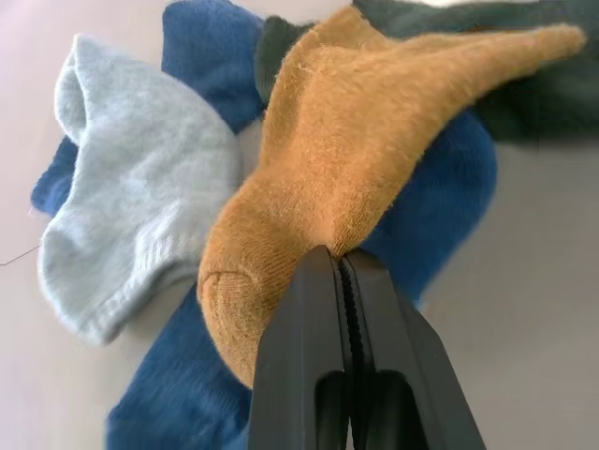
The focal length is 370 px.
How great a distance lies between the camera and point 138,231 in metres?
0.157

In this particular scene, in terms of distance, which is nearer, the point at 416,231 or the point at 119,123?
the point at 416,231

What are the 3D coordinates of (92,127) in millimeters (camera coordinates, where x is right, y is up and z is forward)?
(-97, 47, 171)

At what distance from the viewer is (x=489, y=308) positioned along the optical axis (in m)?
0.115

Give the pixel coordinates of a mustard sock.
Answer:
(365, 142)

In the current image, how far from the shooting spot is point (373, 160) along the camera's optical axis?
92 millimetres

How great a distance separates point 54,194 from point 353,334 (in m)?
0.203

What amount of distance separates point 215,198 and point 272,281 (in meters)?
0.071

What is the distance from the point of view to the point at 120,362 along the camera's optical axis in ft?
0.498

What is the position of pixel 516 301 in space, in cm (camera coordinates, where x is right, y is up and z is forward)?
(6.7, -2.3, 11.4)

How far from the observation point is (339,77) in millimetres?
119

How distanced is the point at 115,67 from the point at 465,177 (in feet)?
0.568

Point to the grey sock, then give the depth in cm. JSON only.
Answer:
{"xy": [131, 188], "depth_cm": 16.5}

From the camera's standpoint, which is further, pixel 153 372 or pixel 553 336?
pixel 153 372

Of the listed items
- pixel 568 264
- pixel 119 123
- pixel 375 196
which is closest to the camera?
pixel 375 196

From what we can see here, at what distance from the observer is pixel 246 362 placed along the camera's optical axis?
9.9 cm

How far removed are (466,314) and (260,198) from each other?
74 millimetres

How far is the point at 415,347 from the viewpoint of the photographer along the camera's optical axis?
0.204 feet

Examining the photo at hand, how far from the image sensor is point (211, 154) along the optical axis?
169 mm

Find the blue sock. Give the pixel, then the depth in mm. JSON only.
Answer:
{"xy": [440, 206], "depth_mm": 118}
